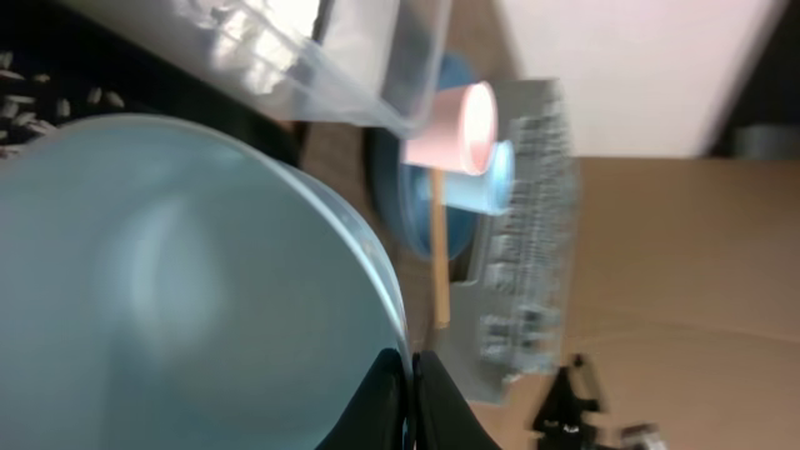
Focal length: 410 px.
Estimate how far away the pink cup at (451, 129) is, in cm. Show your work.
Physical size: about 6.7 cm
Edges: (445, 170), (458, 87)
Size in the image = sqrt((458 - 445)^2 + (170 - 87)^2) = 84 px
Depth = focal length * physical size / size in the image = 410 * 6.7 / 84 = 32.7 cm
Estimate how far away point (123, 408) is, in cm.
12.3
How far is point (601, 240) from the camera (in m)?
1.075
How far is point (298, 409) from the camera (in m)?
0.122
